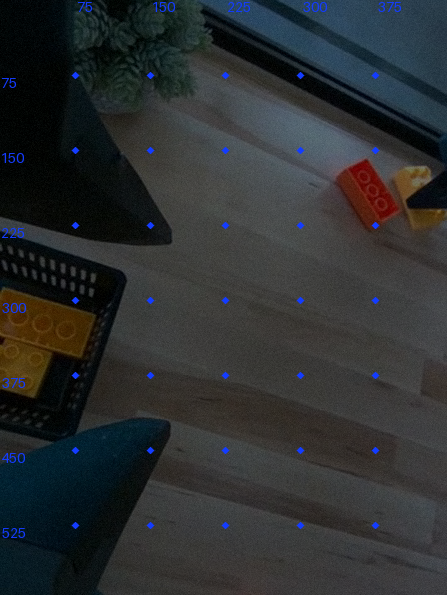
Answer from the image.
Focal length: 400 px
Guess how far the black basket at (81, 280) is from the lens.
Approximately 28.3 centimetres.
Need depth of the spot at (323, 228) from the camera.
That's 39.6 centimetres.
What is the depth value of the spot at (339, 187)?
Estimated at 41.5 centimetres.
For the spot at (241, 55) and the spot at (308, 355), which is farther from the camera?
Farther: the spot at (241, 55)
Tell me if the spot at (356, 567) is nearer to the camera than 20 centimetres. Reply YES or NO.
NO
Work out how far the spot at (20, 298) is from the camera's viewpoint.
27.4 centimetres.
